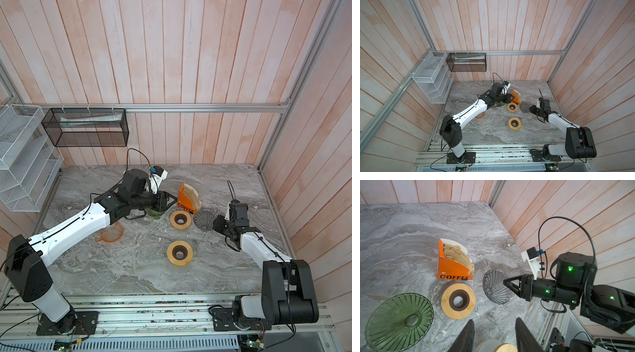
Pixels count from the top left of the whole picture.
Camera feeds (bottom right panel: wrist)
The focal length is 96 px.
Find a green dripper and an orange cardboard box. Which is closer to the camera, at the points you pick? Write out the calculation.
Green dripper: pixel (400, 321), depth ≈ 22.0 cm
Orange cardboard box: pixel (452, 269), depth ≈ 27.3 cm
Depths: 22.0 < 27.3
Closer to the camera: green dripper
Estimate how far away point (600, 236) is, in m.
0.408
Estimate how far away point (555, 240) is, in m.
0.519
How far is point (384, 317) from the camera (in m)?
0.184
